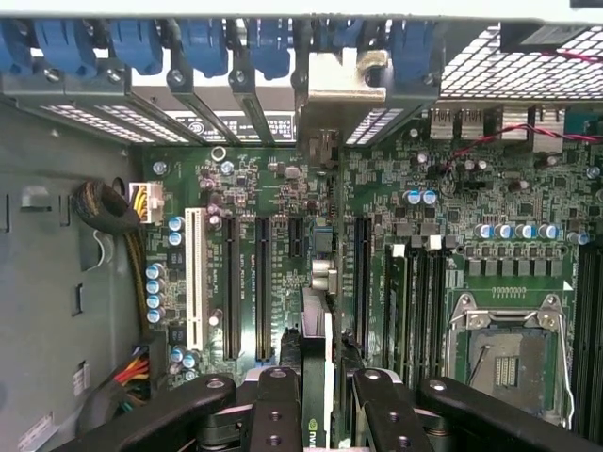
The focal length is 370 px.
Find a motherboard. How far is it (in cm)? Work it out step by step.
Pixel: (440, 254)
Edges: (147, 241), (575, 284)
Apparent size = √((575 − 147)² + (284 − 241)²) = 430 px
True size ≈ 27.4 cm
Distance = focal length × true size / apparent size = 370 × 27.4 / 430 = 23.6 cm
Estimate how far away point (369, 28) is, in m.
0.113
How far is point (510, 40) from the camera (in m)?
0.098
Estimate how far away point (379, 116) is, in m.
0.148
